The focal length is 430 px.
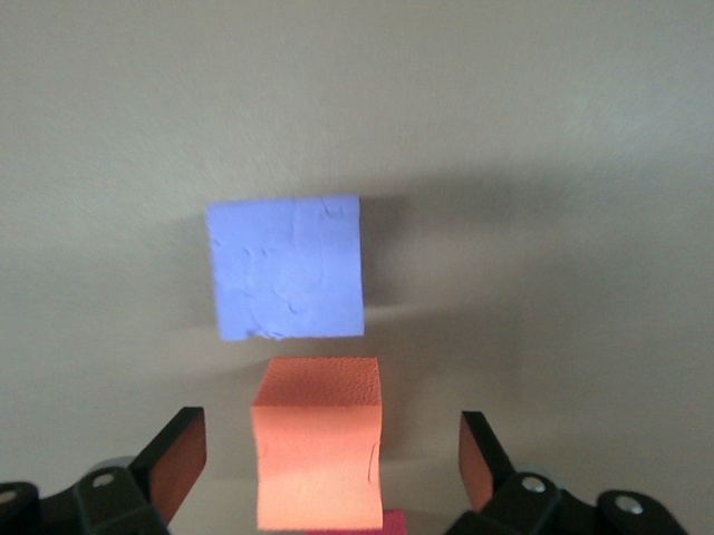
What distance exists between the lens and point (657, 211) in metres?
0.24

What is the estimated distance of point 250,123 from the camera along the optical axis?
22.4cm

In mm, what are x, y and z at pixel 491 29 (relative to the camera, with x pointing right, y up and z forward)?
(67, 124, 218)

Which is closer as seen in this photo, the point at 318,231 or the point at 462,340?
the point at 318,231

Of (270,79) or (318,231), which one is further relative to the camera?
(270,79)

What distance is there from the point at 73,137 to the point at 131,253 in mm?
66

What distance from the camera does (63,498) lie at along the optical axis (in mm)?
104

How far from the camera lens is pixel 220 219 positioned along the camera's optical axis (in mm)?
175

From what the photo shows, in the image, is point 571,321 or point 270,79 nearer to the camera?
point 270,79

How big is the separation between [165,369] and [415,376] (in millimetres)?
144

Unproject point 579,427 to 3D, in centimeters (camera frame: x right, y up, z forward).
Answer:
(13.2, -9.4, 25.9)

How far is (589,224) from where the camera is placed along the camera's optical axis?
0.779 feet

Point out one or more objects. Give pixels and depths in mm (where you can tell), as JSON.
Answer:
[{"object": "orange block", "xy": [318, 457], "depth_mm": 192}, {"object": "purple-blue cube", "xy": [288, 269], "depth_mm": 180}, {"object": "pinkish-red cube", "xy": [385, 522]}]

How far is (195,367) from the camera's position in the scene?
24.7 centimetres

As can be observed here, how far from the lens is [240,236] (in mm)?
176

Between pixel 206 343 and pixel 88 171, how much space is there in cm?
11.1

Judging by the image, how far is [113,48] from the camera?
216 mm

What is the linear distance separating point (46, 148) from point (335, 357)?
0.621 ft
